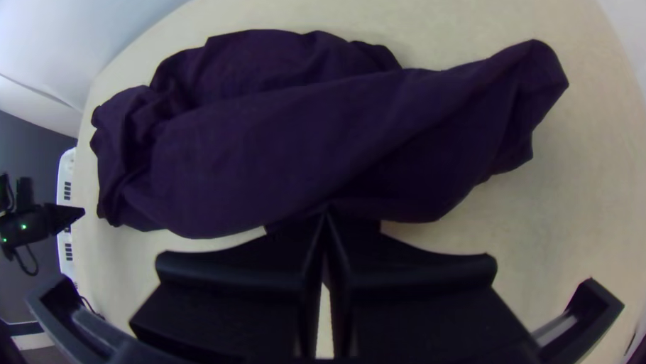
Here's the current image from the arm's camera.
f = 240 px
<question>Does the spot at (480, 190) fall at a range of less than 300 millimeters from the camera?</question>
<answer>Yes.</answer>
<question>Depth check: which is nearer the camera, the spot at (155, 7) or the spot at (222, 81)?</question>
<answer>The spot at (222, 81).</answer>
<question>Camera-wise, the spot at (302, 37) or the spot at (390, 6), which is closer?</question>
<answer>The spot at (302, 37).</answer>
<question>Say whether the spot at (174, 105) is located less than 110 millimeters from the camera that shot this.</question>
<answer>No.</answer>
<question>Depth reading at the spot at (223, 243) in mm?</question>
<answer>Around 202 millimeters.</answer>
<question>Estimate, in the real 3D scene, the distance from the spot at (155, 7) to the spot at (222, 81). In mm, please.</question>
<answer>Around 417 millimeters.</answer>
